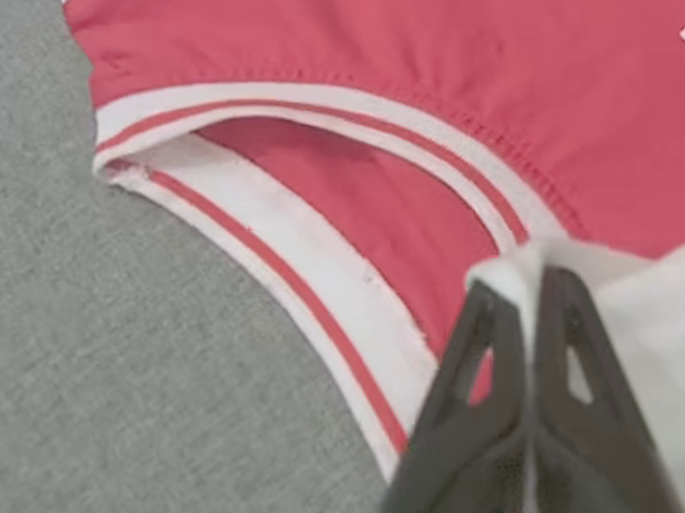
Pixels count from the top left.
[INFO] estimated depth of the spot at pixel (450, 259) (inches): 7.8
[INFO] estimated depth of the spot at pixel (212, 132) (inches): 9.2
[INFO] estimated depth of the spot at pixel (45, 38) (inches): 10.9
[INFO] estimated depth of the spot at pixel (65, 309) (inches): 9.2
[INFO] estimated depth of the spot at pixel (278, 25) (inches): 9.3
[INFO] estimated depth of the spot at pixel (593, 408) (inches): 3.1
